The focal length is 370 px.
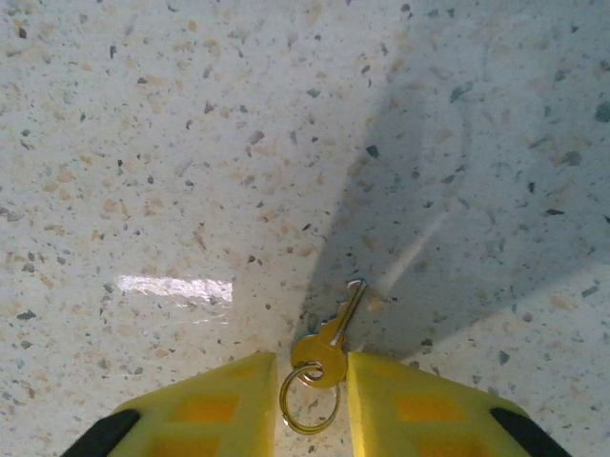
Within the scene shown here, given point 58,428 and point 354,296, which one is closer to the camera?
point 354,296

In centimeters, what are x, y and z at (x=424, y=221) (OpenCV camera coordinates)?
(2.7, -0.2, 8.4)

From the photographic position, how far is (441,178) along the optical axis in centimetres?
8.1

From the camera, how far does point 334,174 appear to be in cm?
8.4

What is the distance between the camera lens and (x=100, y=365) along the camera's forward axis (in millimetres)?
104

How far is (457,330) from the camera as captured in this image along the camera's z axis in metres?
0.089

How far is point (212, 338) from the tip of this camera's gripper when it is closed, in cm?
2.7

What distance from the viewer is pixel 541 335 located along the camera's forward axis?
87mm

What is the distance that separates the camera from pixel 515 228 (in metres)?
0.082

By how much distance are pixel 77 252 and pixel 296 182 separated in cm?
6.1

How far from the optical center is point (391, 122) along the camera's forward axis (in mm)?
80

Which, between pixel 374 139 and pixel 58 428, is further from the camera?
pixel 58 428

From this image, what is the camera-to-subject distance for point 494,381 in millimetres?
91

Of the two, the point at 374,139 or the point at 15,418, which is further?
the point at 15,418

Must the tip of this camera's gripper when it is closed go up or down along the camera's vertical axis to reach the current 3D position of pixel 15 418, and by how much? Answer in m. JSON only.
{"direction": "down", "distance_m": 0.022}

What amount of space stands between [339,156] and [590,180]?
0.053 meters

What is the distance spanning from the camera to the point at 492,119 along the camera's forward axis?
0.254 feet

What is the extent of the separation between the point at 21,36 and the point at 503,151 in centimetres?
11.1

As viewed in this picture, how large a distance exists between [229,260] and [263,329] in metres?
0.020

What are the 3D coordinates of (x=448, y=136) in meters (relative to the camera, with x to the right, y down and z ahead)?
(0.030, -0.020, 0.079)

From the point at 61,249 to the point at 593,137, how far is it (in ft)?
0.417

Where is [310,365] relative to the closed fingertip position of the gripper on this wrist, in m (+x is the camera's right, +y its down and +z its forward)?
(0.000, -0.001, 0.001)

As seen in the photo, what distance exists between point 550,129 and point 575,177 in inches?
0.46

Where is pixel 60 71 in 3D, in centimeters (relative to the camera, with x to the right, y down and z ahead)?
(-5.7, -3.7, 8.6)

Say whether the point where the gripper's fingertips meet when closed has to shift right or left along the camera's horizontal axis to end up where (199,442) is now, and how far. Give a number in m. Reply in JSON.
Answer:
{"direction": "left", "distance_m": 0.018}
